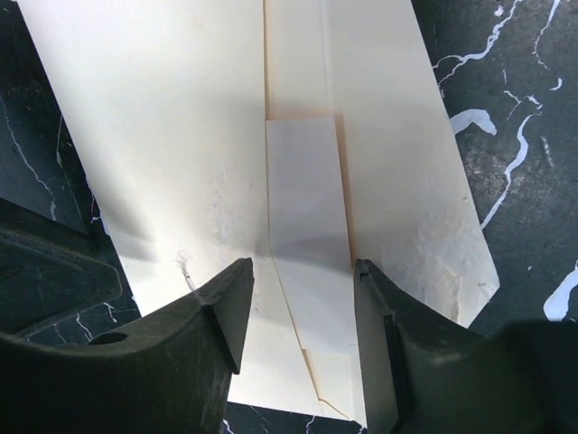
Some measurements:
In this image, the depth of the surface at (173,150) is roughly 156 millimetres.
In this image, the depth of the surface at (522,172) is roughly 120 millimetres.
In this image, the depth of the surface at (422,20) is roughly 109 millimetres.
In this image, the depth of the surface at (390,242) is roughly 144 millimetres.
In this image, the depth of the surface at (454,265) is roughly 141 millimetres.
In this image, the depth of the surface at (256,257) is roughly 168 millimetres.
